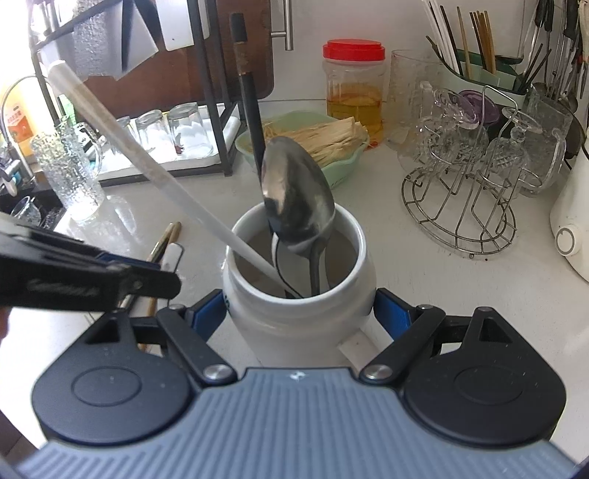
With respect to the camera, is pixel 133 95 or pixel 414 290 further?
pixel 133 95

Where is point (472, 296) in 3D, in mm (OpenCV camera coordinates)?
(175, 71, 227)

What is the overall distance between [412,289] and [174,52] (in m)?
0.46

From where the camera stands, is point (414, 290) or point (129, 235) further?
point (129, 235)

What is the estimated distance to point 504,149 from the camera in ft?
0.86

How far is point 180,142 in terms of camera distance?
1.296 ft

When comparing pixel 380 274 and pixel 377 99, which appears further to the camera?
pixel 377 99

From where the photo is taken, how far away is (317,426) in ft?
0.13

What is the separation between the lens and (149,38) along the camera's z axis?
250 mm

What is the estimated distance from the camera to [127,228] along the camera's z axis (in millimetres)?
320

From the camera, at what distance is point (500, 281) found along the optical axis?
23.4cm

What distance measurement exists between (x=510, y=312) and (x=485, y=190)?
0.20 m

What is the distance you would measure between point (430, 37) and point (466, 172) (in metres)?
0.24

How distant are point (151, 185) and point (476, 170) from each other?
18.97 inches

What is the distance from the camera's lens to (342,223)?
0.13 m

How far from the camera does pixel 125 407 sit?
0.125 ft

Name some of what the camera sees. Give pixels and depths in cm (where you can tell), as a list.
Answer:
- utensil holder [479,63]: 32.2 cm
- metal spoon [298,192]: 10.6 cm
- black chopstick [250,100]
- white chopstick [129,147]
- jar [295,317]: 10.2 cm

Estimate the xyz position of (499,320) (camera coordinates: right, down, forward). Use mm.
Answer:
(69, 32, 70)
